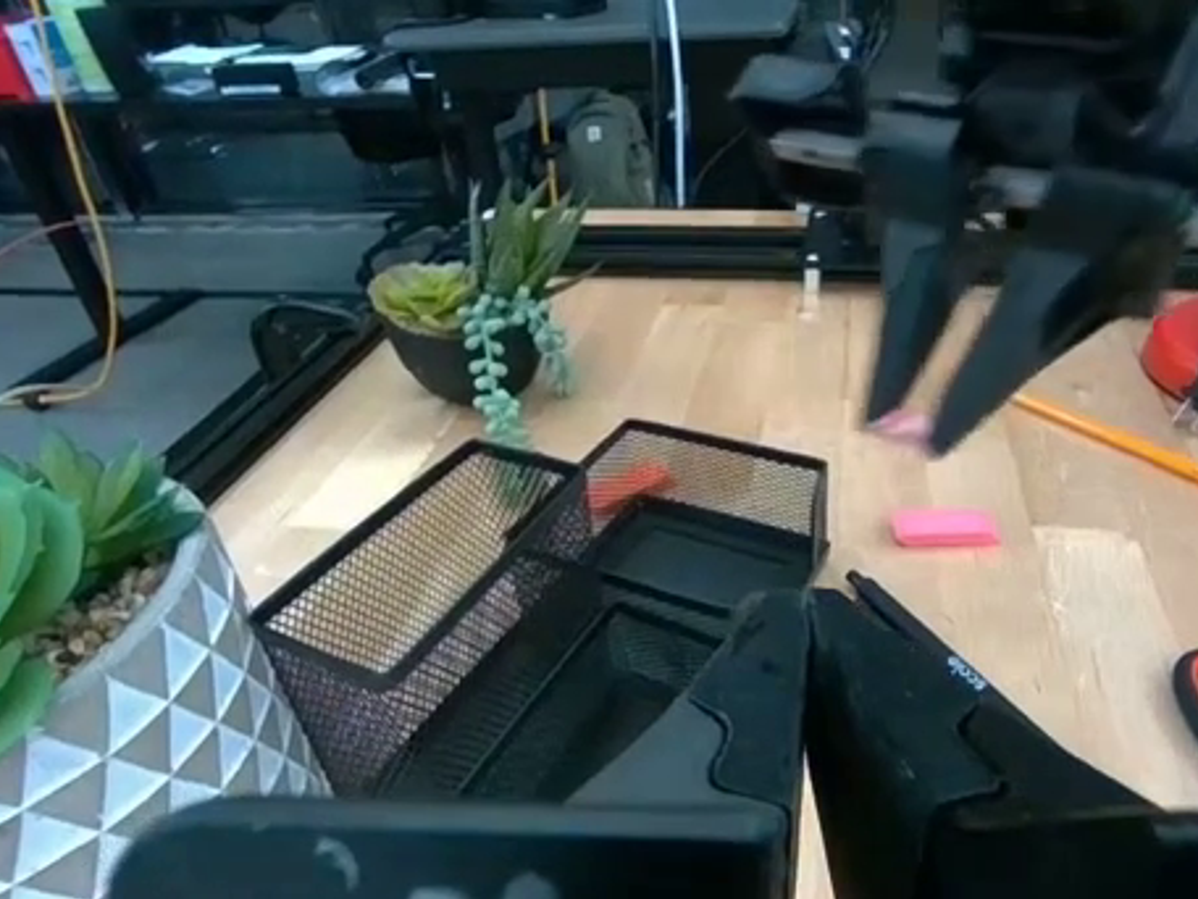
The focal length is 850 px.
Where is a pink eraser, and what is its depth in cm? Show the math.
Pixel: (928, 527)
Edge pixels: (891, 528), (994, 528)
Apparent size = 994 − 891 = 103 px
True size ≈ 4.9 cm
Distance = focal length × true size / apparent size = 850 × 4.9 / 103 = 40.4 cm
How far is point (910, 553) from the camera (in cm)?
39.9
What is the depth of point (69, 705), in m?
0.18
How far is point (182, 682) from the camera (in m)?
0.21
